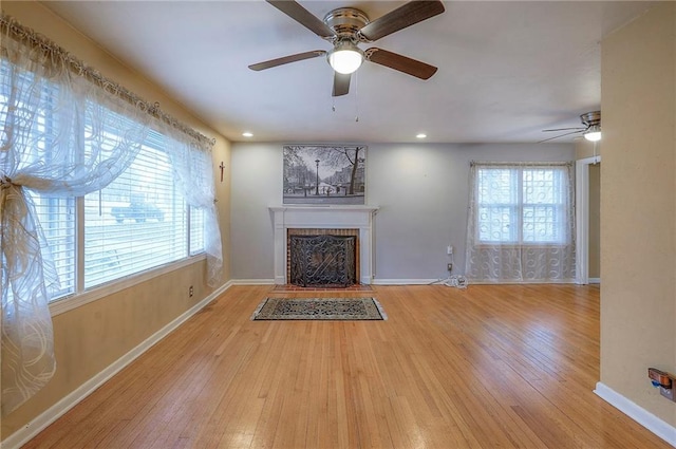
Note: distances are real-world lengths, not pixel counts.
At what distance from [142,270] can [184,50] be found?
1.79 metres

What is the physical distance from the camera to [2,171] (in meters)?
1.41

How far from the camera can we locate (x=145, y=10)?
1.69 metres

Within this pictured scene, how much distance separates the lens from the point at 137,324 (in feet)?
8.25

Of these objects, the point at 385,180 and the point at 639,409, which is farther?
the point at 385,180

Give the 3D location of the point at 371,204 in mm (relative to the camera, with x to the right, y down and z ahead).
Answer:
(543, -327, 4926)

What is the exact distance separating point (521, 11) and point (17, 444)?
350 cm

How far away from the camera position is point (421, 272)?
16.4ft

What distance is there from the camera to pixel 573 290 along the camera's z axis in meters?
4.59

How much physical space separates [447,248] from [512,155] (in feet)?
6.06

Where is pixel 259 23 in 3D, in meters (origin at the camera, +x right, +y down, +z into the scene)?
(-0.47, -1.20, 1.81)

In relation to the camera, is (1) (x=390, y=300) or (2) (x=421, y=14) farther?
(1) (x=390, y=300)

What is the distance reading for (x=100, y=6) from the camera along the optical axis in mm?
1678

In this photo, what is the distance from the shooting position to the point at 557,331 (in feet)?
9.93

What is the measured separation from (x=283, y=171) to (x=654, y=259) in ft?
14.0

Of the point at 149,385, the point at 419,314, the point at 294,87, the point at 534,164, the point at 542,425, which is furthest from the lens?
the point at 534,164

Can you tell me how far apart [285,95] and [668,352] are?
3.20 m

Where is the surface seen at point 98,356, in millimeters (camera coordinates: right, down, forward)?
(-1644, 907, 2074)

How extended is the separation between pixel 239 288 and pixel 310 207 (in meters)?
1.66

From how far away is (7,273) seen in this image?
142 centimetres

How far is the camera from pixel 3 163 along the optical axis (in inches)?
55.5

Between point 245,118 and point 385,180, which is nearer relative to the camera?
point 245,118

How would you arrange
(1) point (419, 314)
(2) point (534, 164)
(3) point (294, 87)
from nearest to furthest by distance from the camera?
1. (3) point (294, 87)
2. (1) point (419, 314)
3. (2) point (534, 164)
